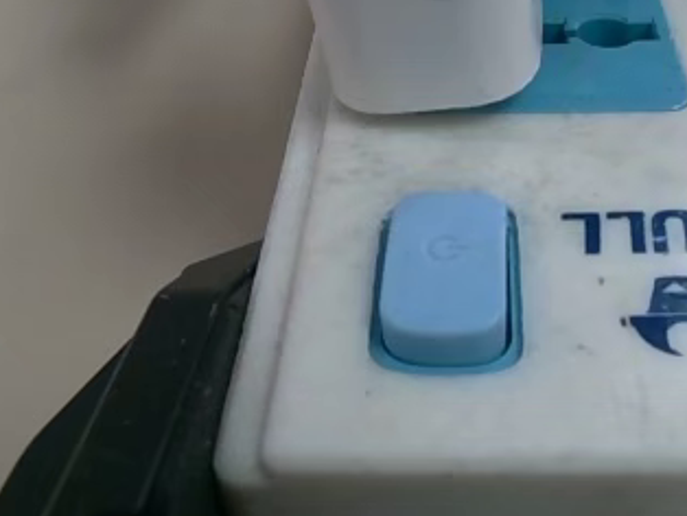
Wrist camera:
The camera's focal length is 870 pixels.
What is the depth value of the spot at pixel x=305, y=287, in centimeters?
The camera is 8.0 cm from the spot at pixel x=305, y=287.
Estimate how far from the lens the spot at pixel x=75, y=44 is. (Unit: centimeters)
Roughly 17.2 cm.
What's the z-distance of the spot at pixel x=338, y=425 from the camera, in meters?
0.069 m, roughly.
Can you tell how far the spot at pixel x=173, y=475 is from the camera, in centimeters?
It's roughly 6.5 cm from the lens.
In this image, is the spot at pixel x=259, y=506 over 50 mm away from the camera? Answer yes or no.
yes
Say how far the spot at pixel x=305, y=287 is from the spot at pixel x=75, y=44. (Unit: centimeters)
Best guess: 11.3 cm.
